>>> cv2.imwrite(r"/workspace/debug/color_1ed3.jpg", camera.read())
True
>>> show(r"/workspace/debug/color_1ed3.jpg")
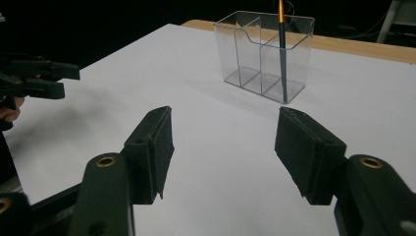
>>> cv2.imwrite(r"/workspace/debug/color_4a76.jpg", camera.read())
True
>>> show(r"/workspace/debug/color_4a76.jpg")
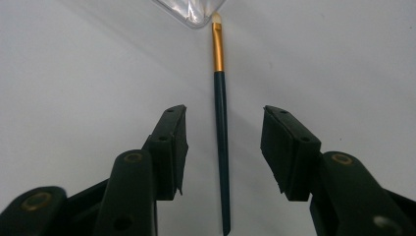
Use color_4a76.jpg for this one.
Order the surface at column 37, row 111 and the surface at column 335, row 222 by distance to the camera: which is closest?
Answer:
The surface at column 335, row 222.
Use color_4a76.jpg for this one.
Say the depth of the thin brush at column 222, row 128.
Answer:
~14.8 centimeters.
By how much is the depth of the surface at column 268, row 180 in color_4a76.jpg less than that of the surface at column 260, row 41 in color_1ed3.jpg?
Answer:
18.7 centimeters.
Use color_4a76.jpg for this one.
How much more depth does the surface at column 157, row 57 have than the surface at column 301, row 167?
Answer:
~7.9 centimeters.
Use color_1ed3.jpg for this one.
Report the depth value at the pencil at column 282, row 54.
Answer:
~25.9 centimeters.
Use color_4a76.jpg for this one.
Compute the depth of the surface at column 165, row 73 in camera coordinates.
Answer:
~15.4 centimeters.
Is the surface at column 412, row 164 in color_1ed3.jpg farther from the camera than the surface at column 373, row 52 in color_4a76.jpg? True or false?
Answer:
True.
